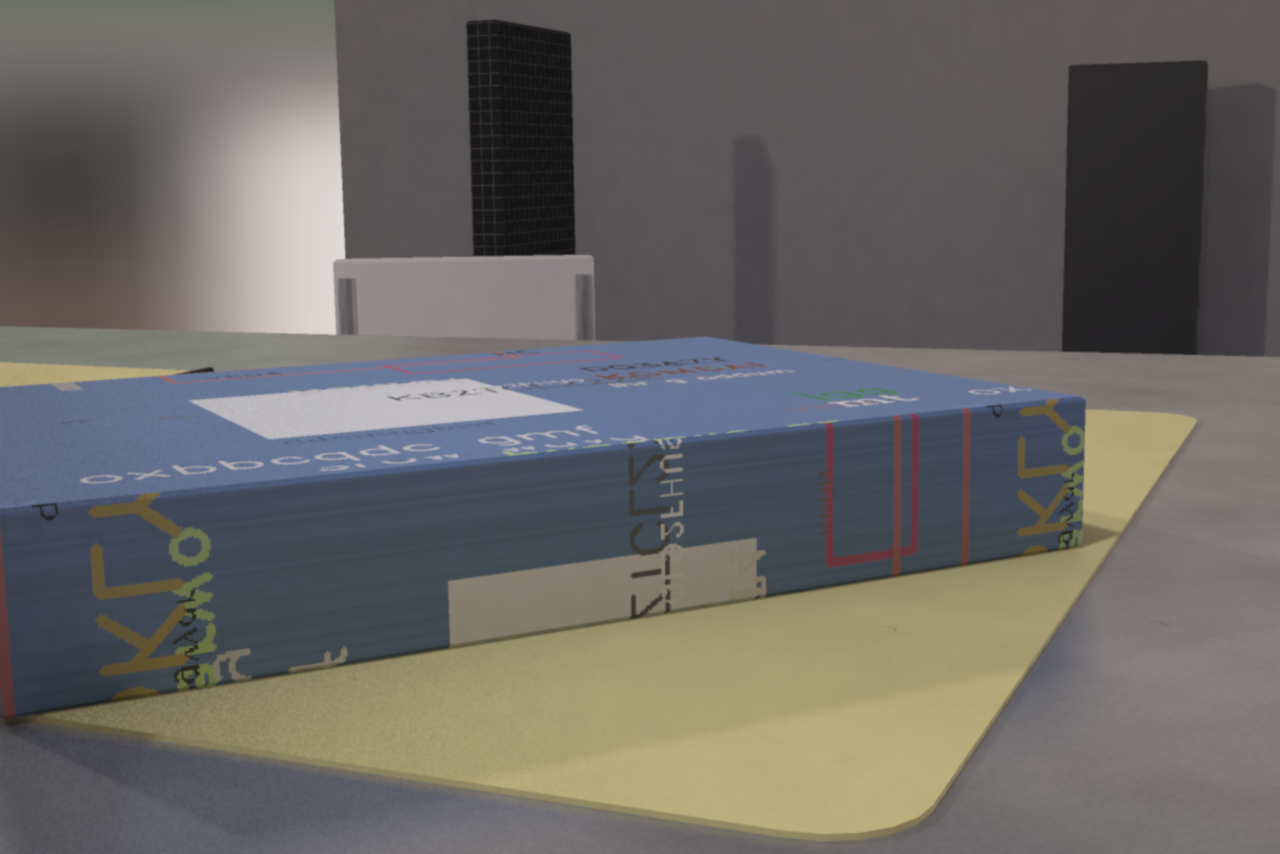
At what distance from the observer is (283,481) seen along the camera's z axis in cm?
26.3

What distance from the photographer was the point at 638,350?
17.32 inches

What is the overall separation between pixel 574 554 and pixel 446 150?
5507 mm

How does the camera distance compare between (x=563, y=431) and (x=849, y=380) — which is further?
(x=849, y=380)

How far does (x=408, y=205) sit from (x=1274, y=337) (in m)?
3.121

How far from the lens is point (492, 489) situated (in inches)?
11.03

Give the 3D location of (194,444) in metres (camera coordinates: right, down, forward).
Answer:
(-0.080, 0.003, 0.298)

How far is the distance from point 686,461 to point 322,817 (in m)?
0.109

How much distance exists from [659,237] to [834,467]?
476.3cm

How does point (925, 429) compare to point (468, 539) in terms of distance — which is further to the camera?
point (925, 429)

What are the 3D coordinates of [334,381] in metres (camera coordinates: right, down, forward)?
(-0.071, -0.011, 0.385)

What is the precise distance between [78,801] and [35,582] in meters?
0.042

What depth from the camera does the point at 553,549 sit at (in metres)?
0.287

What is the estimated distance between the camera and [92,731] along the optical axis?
0.245 metres

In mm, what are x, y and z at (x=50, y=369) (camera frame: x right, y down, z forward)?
(-247, -24, 694)

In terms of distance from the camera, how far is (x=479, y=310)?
2.692 m

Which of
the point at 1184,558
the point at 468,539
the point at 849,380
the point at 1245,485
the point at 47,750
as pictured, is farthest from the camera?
the point at 1245,485

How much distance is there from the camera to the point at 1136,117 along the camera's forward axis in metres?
3.552

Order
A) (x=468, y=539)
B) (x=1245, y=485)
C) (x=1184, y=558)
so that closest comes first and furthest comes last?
(x=468, y=539), (x=1184, y=558), (x=1245, y=485)

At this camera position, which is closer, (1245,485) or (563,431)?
(563,431)

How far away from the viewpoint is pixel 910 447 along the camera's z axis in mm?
322

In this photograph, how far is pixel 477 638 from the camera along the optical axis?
0.282 m

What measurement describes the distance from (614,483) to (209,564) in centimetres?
7.2
